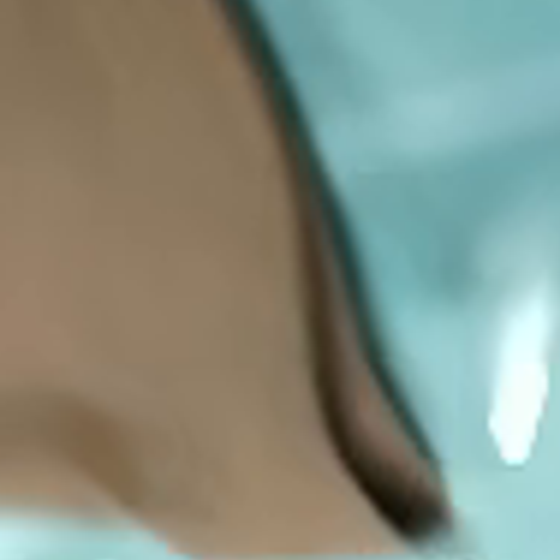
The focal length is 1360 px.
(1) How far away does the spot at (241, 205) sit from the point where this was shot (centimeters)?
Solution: 21.8 centimeters
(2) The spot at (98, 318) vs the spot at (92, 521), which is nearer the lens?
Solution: The spot at (98, 318)
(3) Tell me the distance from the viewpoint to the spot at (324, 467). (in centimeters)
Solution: 24.8 centimeters
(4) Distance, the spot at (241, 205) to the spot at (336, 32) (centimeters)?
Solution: 3.9 centimeters
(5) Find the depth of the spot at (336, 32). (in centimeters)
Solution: 18.8 centimeters
